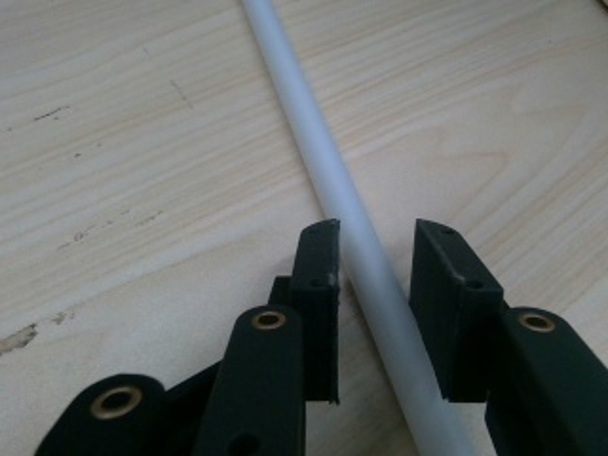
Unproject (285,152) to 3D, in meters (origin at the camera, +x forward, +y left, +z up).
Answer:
(0.141, 0.006, 0.025)

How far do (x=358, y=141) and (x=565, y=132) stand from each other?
0.074 m

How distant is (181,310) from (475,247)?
0.085 meters

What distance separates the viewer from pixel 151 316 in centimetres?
11.4

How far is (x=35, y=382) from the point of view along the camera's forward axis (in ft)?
0.353

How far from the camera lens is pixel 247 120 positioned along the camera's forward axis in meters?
0.150

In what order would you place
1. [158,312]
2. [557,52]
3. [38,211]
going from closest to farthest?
[158,312] < [38,211] < [557,52]

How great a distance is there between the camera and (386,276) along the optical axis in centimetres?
9.5

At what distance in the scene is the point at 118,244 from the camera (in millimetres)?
127

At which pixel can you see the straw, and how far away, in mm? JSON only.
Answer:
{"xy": [356, 238], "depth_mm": 100}

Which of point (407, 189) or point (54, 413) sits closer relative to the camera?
point (54, 413)

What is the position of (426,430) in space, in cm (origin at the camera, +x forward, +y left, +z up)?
(7.7, -2.4, -3.9)

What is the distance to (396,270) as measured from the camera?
99mm

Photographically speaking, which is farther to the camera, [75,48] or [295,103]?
[75,48]

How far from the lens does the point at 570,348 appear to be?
5.9 cm

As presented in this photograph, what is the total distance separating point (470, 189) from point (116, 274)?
0.359 feet

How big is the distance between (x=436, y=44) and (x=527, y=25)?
44mm

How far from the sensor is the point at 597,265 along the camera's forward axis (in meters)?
0.112
